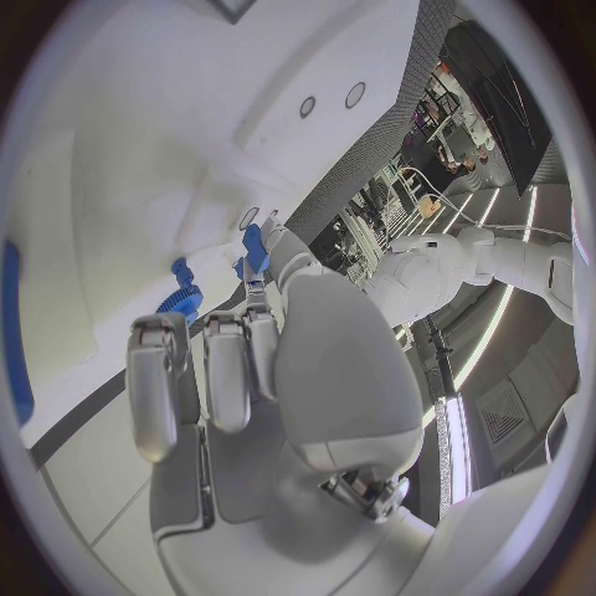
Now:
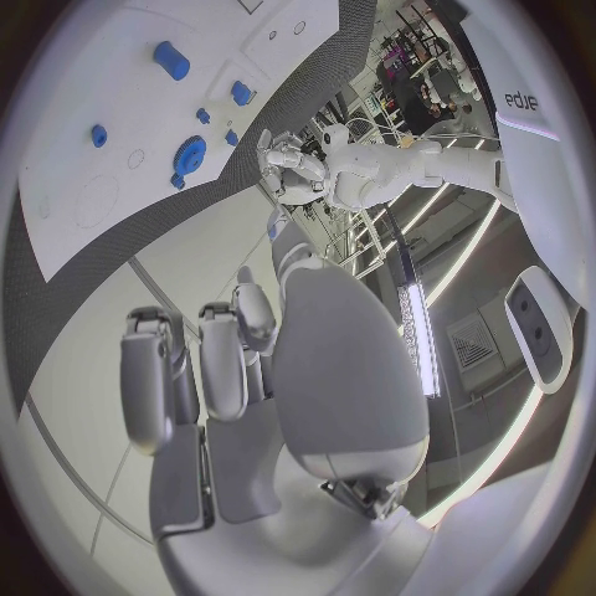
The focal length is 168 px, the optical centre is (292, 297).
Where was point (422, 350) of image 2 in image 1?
[458, 474]
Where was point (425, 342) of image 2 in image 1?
[461, 464]
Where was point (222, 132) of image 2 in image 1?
[228, 264]
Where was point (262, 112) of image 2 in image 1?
[286, 223]
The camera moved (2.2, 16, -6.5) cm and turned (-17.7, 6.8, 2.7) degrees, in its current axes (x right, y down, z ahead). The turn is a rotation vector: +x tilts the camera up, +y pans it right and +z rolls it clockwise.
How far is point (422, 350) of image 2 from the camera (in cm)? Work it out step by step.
Same point in image 1: (458, 474)
Lens distortion: too large to triangulate
Depth by eye ≈ 49.6 cm
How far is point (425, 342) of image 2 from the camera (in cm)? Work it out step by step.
Same point in image 1: (461, 464)
Lens distortion: too large to triangulate
Depth by eye ≈ 49.9 cm
